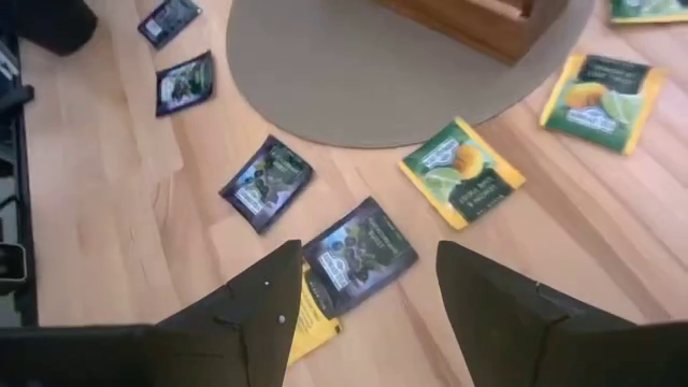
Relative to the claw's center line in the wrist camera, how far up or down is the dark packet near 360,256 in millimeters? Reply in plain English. Estimate: 86 millimeters down.
